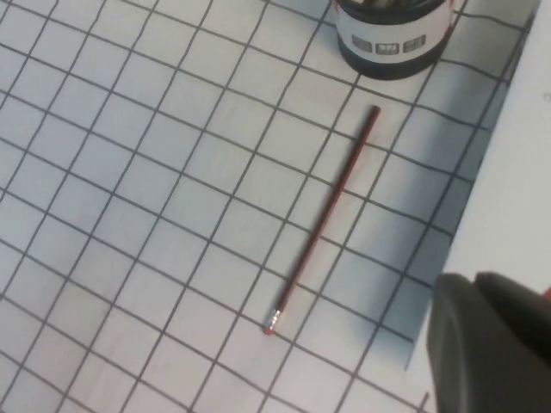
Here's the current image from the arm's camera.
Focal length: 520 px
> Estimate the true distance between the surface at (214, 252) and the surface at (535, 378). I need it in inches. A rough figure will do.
13
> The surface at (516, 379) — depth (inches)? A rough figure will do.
3
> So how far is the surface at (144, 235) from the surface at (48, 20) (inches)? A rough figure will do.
9
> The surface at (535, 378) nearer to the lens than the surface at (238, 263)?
Yes.
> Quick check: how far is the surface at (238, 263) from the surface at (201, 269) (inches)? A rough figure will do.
1
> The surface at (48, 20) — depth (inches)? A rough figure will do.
19
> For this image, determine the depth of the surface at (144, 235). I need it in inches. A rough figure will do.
17
